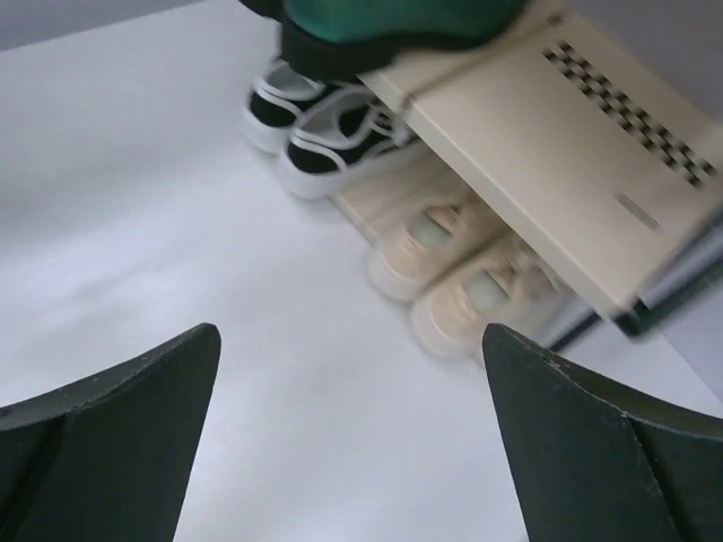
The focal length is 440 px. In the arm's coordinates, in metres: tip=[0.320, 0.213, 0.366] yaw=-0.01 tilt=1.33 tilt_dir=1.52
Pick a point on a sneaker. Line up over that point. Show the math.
Sneaker: pixel (350, 140)
Going straight down, the gripper lands at: (294, 440)
Gap right in the picture ~ 0.036 m
Gap up in the picture ~ 0.308 m
Picture right, in the arm's axes = (cos(yaw), sin(yaw)) = (cos(-0.01), sin(-0.01)) = (1.000, -0.010)
Picture up, in the arm's axes = (-sin(yaw), cos(yaw)) = (0.010, 1.000)
Move = gap right * picture right + gap up * picture up = 0.036 * (1.000, -0.010) + 0.308 * (0.010, 1.000) = (0.039, 0.308) m
New position = tip + move = (0.320, 0.213) + (0.039, 0.308) = (0.359, 0.521) m
Distance to move = sqrt(0.039**2 + 0.308**2) = 0.310 m
Lined up before moving (within 0.02 m)? 0.310 >= 0.02, so no
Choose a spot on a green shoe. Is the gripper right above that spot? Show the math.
Green shoe: pixel (334, 40)
Going straight down, the gripper lands at: (294, 440)
Gap right in the picture ~ -0.003 m
Gap up in the picture ~ 0.245 m
Picture right, in the arm's axes = (cos(yaw), sin(yaw)) = (cos(-0.01), sin(-0.01)) = (1.000, -0.010)
Picture up, in the arm's axes = (-sin(yaw), cos(yaw)) = (0.010, 1.000)
Move = gap right * picture right + gap up * picture up = -0.003 * (1.000, -0.010) + 0.245 * (0.010, 1.000) = (-0.001, 0.245) m
New position = tip + move = (0.320, 0.213) + (-0.001, 0.245) = (0.319, 0.458) m
Distance to move = sqrt((-0.001)**2 + 0.245**2) = 0.245 m
Lined up (within 0.02 m)? 0.245 >= 0.02, so no
